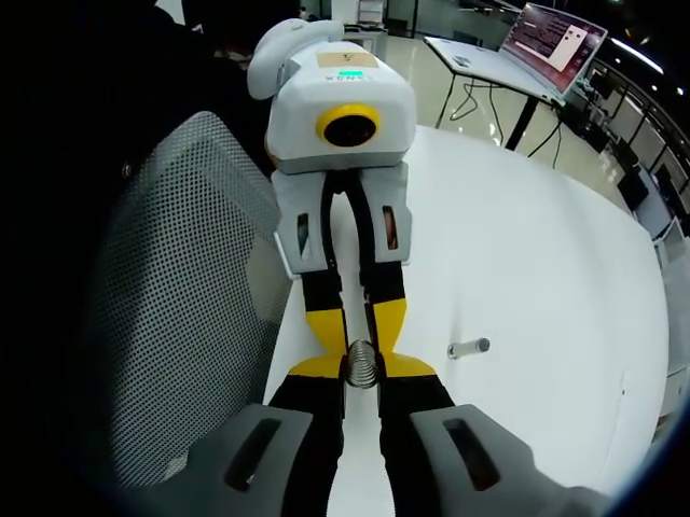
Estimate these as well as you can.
Prompt: depth of the point at (x=516, y=382)
No need to be exact.
Response: 167 millimetres

Prompt: The point at (x=394, y=320) closer than 300 millimetres to the lens?
Response: yes

Prompt: What's the camera's distance to the point at (x=327, y=276)? No need to be exact.
Response: 126 millimetres

Prompt: I'm trying to figure out if the point at (x=191, y=330) or the point at (x=433, y=289) is closer to the camera. Which?
Response: the point at (x=191, y=330)

Prompt: How far would I have to move to get from the point at (x=327, y=276) to the point at (x=394, y=320) in a straight line? No need to be exact.
Response: 46 millimetres

Prompt: Depth to the point at (x=233, y=288), please. No need to be exact.
Response: 189 millimetres

Prompt: Give the depth of the point at (x=483, y=326) relative to the camera. No need to be exact.
Response: 200 millimetres

